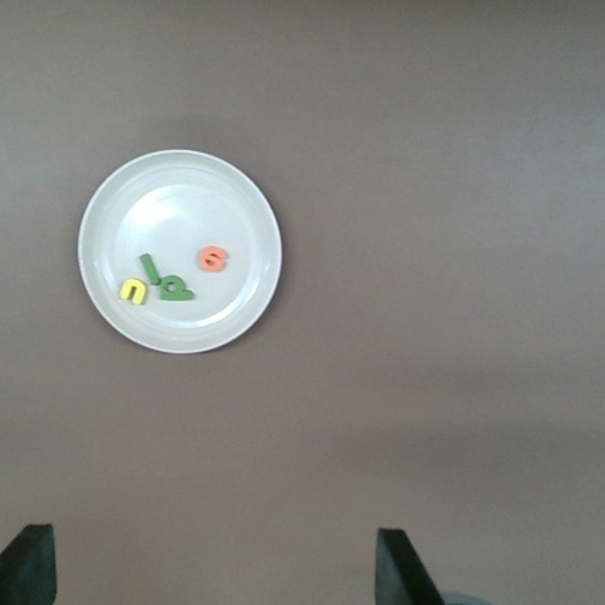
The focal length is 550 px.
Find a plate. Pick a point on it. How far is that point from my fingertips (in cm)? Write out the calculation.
Where the fingertips would meet: pixel (220, 540), depth ~ 16.4 cm
Plate: pixel (178, 243), depth ~ 55.5 cm
Ahead = object depth - fingertip depth = 55.5 - 16.4 = 39.1 cm
Right of the fingertips ~ -6.8 cm
Down from the fingertips ~ -15.9 cm
Total distance = sqrt(ahead**2 + right**2 + down**2) = sqrt(39.1**2 + (-6.8)**2 + (-15.9)**2) = 42.8 cm
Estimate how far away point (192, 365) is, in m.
0.58
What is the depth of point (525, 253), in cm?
56.0
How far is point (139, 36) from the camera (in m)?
0.53
